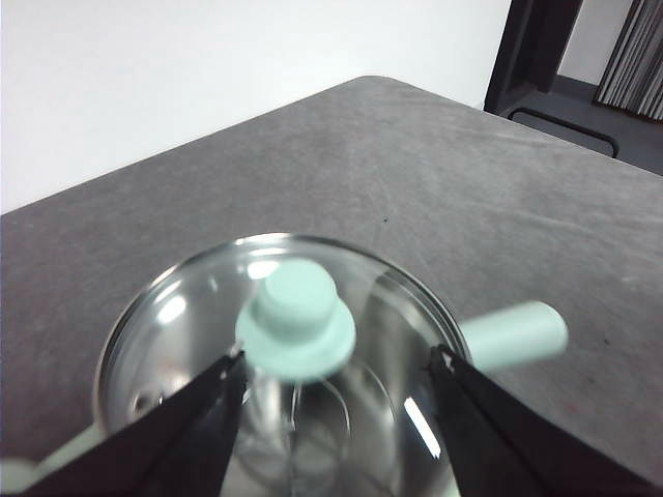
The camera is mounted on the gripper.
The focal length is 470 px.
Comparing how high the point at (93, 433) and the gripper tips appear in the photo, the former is lower.
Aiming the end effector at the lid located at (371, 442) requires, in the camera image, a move down.
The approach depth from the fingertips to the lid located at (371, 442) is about 5.4 cm.
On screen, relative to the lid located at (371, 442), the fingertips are higher.
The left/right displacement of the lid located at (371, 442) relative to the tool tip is 1.3 cm to the right.
